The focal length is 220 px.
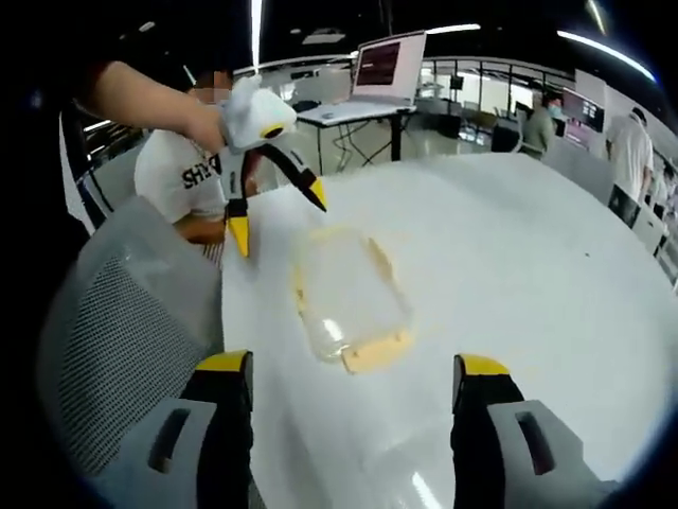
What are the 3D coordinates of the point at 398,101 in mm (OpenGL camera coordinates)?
(139, 426, -492)

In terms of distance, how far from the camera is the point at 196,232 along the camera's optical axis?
582 mm

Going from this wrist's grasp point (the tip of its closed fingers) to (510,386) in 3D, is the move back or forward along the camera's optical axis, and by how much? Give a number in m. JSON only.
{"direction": "back", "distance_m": 0.065}

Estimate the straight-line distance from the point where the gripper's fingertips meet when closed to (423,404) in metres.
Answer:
0.090

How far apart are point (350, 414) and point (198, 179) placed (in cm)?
67.9

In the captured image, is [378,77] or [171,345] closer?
[171,345]

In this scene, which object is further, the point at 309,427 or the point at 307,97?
the point at 307,97

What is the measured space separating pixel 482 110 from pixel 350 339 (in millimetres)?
5404

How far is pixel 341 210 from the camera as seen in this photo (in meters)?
0.386

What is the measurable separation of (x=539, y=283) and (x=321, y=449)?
0.325 m

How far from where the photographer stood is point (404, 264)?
0.278 meters

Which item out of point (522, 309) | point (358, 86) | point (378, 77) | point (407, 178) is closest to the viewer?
point (522, 309)

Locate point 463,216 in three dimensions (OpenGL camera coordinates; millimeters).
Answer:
(201, 72, -351)

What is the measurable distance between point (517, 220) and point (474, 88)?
5116 millimetres

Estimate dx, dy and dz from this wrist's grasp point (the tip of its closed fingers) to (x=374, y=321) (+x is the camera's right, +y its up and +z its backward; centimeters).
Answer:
(1.6, -0.9, -9.4)

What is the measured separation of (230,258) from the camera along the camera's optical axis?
0.317 meters

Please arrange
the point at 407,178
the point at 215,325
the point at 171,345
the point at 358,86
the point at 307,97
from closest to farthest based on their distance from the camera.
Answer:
1. the point at 171,345
2. the point at 215,325
3. the point at 407,178
4. the point at 358,86
5. the point at 307,97

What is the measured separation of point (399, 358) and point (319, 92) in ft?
17.377

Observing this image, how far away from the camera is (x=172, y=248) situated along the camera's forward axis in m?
0.229

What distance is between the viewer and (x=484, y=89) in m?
3.091

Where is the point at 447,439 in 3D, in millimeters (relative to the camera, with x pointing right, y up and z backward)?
(82, -148, -125)

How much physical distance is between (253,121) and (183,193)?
1.616ft

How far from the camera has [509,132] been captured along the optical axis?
9.256ft

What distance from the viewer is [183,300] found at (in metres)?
0.218

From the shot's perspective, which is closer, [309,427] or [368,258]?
[309,427]

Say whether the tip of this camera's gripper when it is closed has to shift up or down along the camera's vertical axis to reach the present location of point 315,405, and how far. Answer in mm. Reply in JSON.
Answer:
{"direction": "down", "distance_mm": 71}

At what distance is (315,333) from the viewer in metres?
0.216
